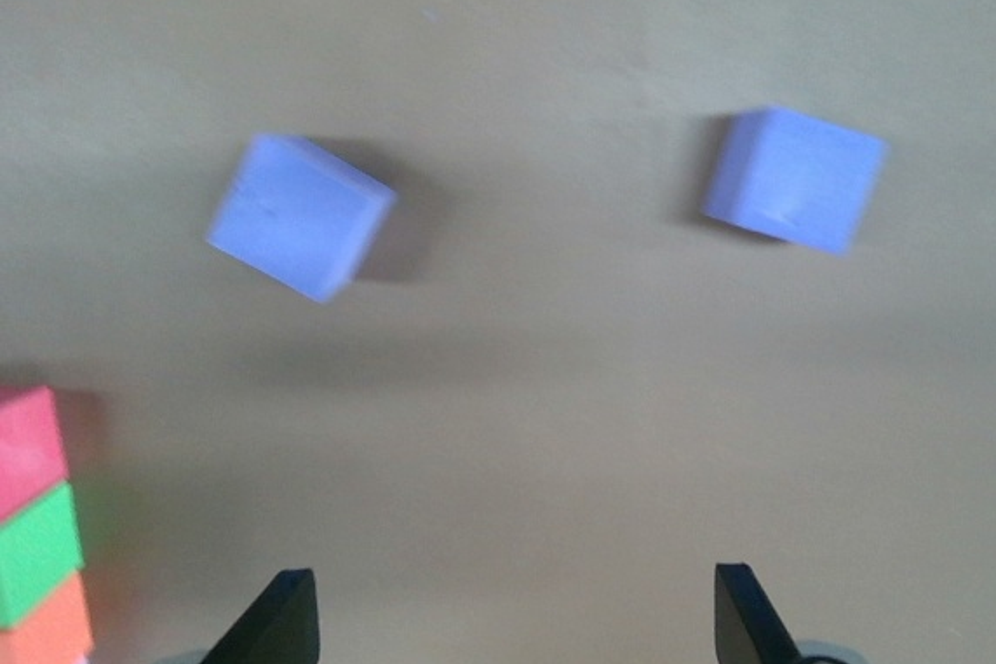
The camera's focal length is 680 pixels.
Compared with the jaws, the green block located at (40, 542) is off to the left.
For the fingertips to be even with the green block located at (40, 542), the arm must advance two hundred twenty-six millimetres.
For the fingers to line up with the pink block located at (32, 459), the hand should shift two hundred ninety-three millimetres left.
